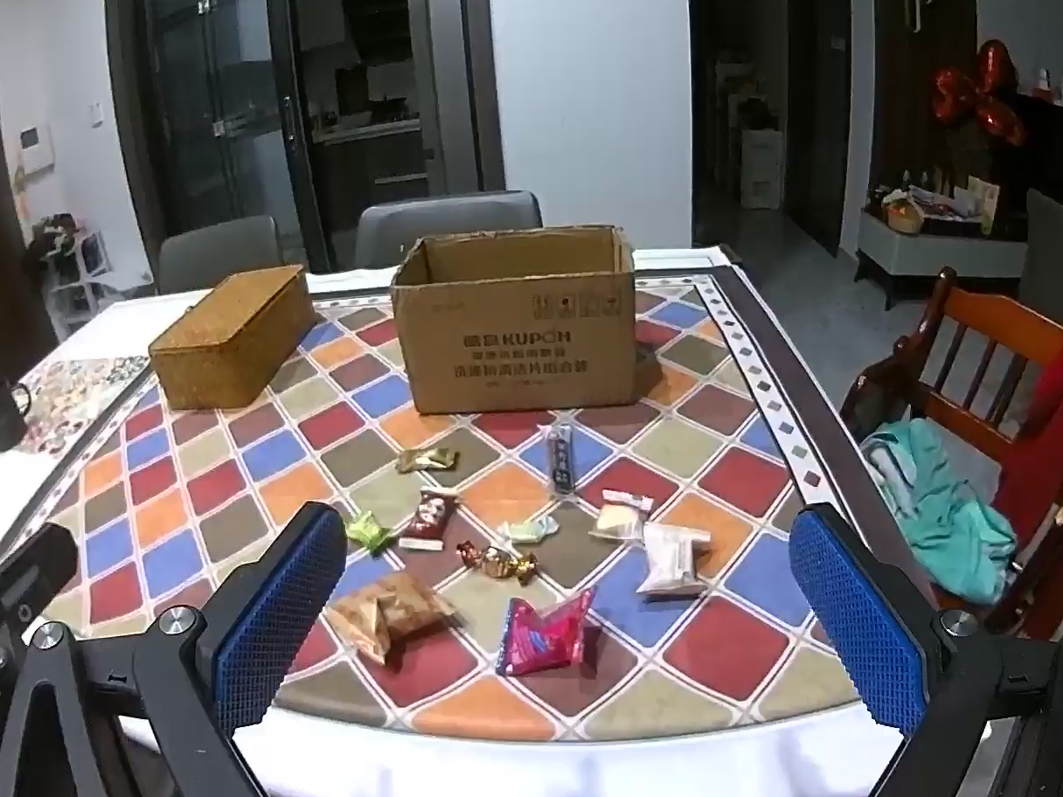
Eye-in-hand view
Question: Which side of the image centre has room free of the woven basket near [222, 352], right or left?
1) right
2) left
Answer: 1

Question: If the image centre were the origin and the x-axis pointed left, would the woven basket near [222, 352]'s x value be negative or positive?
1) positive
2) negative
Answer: 1

